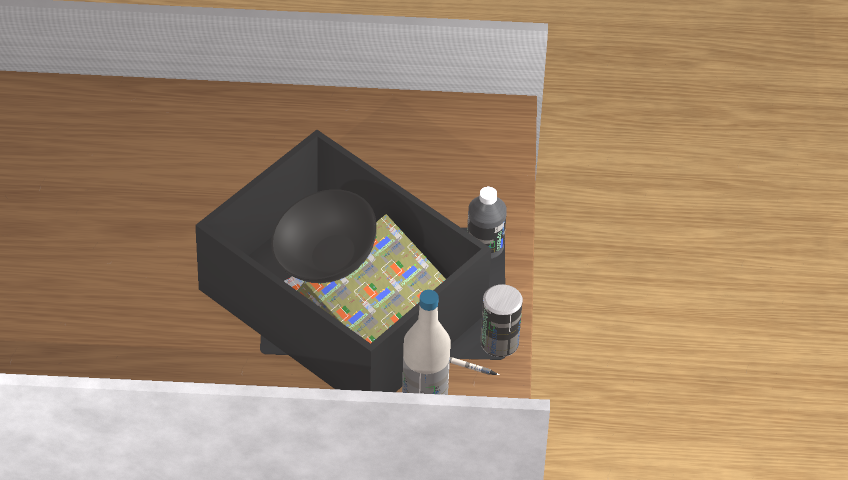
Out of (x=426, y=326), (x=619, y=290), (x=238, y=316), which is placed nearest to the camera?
(x=426, y=326)

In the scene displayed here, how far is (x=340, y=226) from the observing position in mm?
4918

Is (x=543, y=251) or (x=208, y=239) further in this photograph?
(x=543, y=251)

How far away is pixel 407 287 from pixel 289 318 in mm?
222

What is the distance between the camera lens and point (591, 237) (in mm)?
5986

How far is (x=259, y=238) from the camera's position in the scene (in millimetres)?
5052

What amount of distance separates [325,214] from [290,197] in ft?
0.511

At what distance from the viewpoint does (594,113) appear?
6215 millimetres

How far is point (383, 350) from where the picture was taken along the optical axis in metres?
4.744

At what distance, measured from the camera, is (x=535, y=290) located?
5889 mm

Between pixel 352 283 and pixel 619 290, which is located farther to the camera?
pixel 619 290

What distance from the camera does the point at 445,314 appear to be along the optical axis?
485.8cm

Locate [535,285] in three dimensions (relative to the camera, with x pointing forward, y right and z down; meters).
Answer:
(5.898, 0.227, 0.093)

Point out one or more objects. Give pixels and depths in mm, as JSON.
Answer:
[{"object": "bowl", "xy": [324, 236], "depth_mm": 4919}, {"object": "can", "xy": [501, 320], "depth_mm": 4845}]

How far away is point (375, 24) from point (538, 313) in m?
0.897

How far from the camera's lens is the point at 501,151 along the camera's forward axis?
5235 millimetres

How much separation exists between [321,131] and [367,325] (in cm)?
52.0

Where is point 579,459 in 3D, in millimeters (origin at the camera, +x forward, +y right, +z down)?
(5615, 301, 425)
